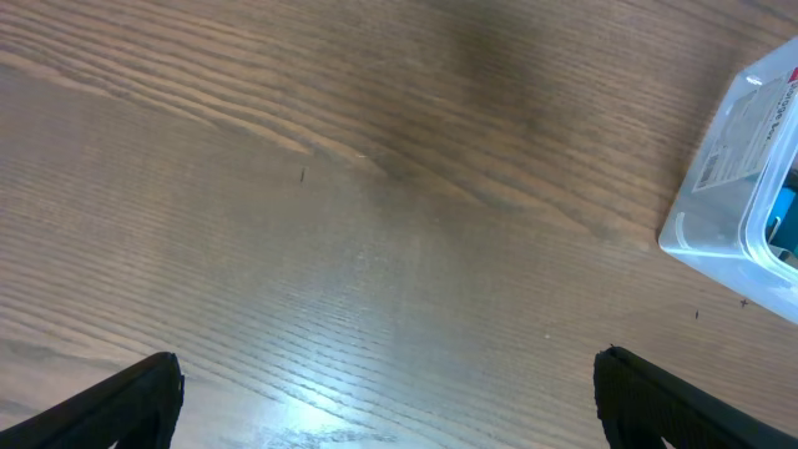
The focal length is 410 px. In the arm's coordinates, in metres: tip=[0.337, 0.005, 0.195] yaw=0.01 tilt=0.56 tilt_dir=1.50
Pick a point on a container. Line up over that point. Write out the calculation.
Container: at (725, 222)
Where the gripper would land: (386, 300)
Offset right in the image ≈ 0.204 m
Offset up in the image ≈ 0.054 m
Image right, in the arm's axes = (cos(yaw), sin(yaw)) = (cos(0.01), sin(0.01)) = (1.000, 0.010)
Image up, in the arm's axes = (-sin(yaw), cos(yaw)) = (-0.010, 1.000)
Move = offset right * image right + offset up * image up = 0.204 * (1.000, 0.010) + 0.054 * (-0.010, 1.000) = (0.203, 0.056) m
Target = tip + move = (0.337, 0.005) + (0.203, 0.056) = (0.540, 0.061) m
Distance to move = sqrt(0.203^2 + 0.056^2) = 0.211 m
Lined up before moving (within 0.02 m)? 0.211 >= 0.02, so no
